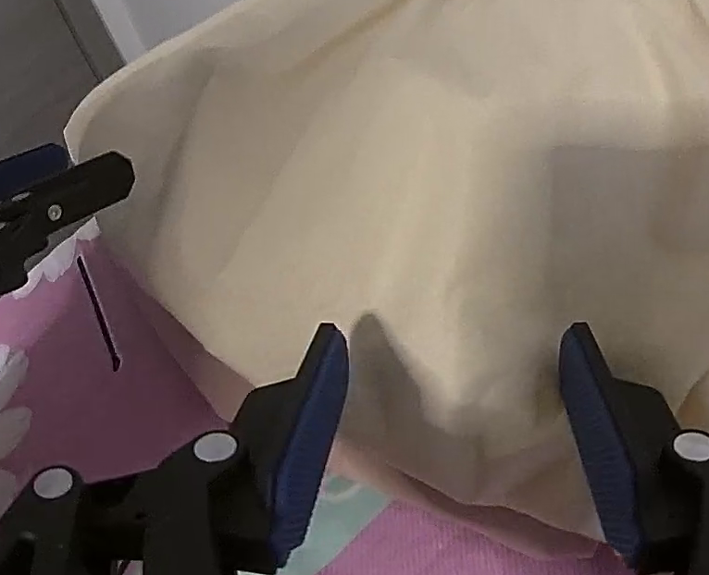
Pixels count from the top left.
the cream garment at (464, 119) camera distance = 13 cm
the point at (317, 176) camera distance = 15 cm
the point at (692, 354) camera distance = 10 cm
